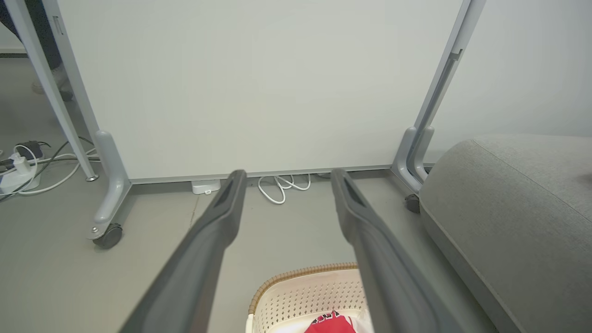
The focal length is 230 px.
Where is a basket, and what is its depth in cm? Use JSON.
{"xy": [309, 292], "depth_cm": 43.2}
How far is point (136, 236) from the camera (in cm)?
60.3
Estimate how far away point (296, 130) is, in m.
0.702
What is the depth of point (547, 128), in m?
0.927
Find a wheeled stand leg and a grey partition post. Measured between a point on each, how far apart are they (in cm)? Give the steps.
Wheeled stand leg: pixel (105, 230), depth ~ 54.2 cm
Grey partition post: pixel (408, 163), depth ~ 89.8 cm
Difference across the image ~ 93.2 cm
Depth difference = 89.8 - 54.2 = 35.6 cm
Total distance = sqrt(difference across the image**2 + depth difference**2) = sqrt(93.2**2 + 35.6**2) = 99.8 cm
